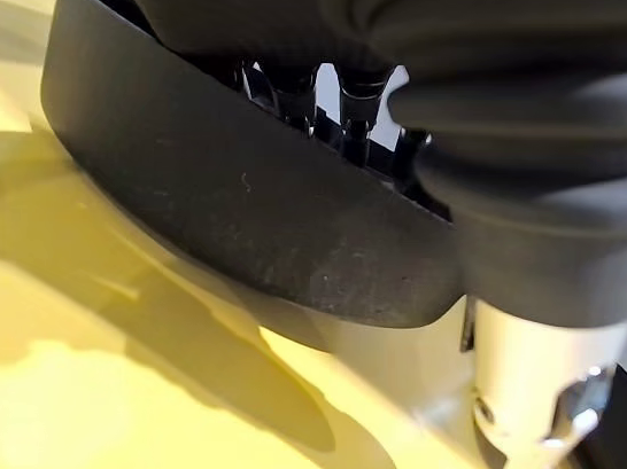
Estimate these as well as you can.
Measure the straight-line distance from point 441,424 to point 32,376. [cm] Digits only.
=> 12
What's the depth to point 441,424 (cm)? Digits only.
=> 13
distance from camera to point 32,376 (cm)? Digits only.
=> 7
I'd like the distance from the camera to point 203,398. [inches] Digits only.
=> 3
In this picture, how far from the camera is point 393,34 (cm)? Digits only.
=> 5
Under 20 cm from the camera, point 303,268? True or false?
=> True
